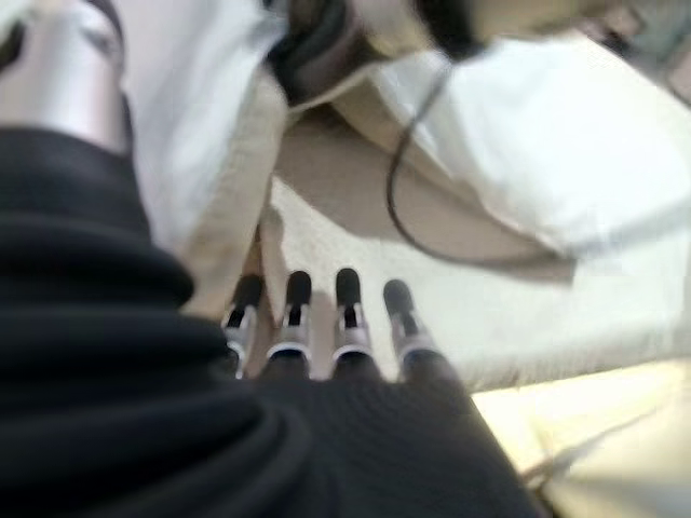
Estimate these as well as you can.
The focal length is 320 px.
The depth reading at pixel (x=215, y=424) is 53 mm.
